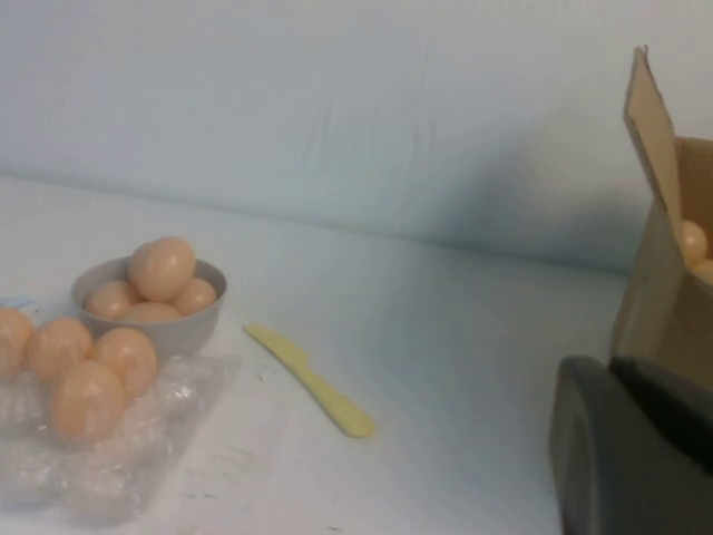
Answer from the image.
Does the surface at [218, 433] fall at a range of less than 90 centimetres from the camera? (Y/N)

Y

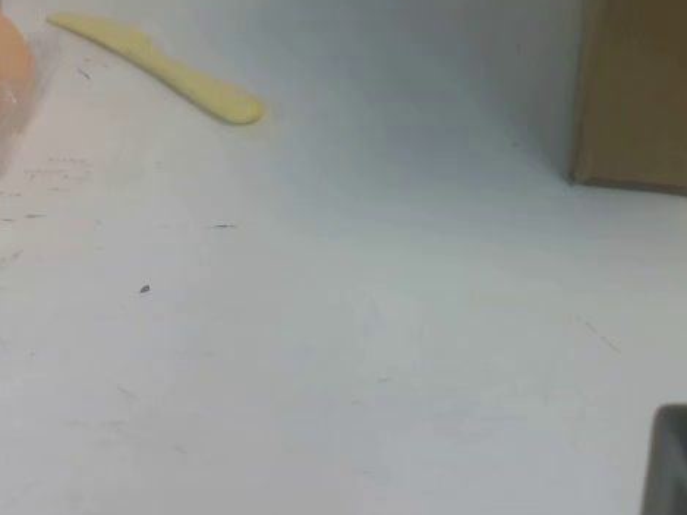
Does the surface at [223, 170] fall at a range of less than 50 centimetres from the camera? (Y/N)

Y

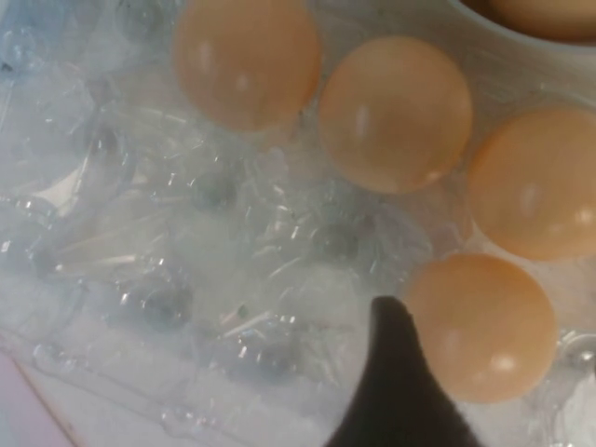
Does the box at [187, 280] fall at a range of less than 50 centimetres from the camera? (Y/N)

Y

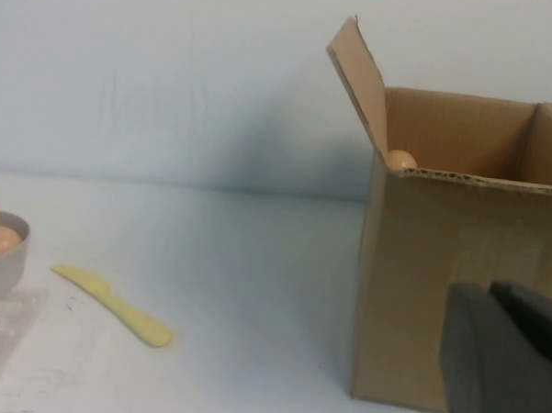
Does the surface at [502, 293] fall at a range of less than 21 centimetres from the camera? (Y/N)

Y

